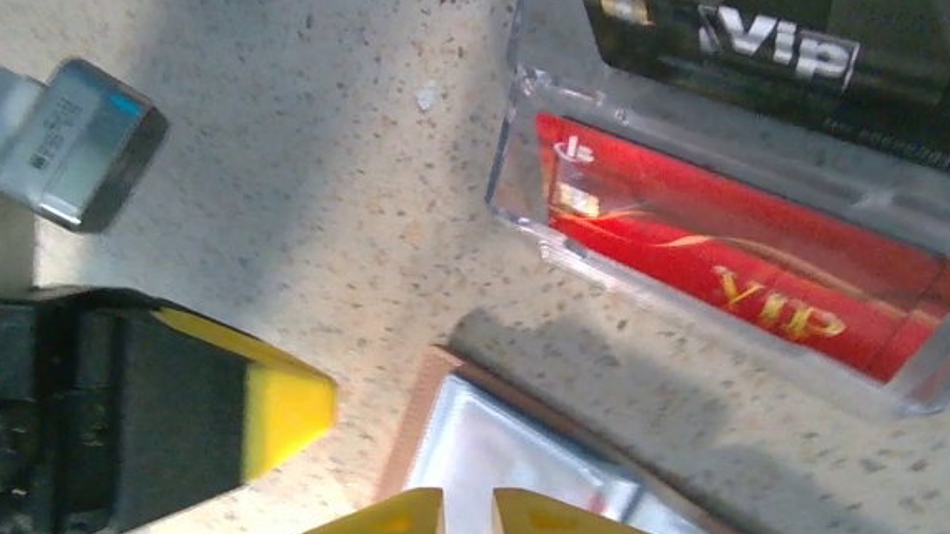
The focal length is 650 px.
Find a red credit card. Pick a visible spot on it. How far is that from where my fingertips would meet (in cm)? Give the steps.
Where the fingertips would meet: pixel (467, 521), depth ≈ 9.3 cm
Red credit card: pixel (831, 285), depth ≈ 13.1 cm
Forward = object depth - fingertip depth = 13.1 - 9.3 = 3.8 cm
Right of the fingertips ≈ 7.4 cm
Down from the fingertips ≈ -3.3 cm
Total distance = √(forward² + right² + down²) = √(3.8² + 7.4² + (-3.3)²) = 8.9 cm
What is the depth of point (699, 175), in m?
0.131
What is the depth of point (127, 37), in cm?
31.5
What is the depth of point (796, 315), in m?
0.144
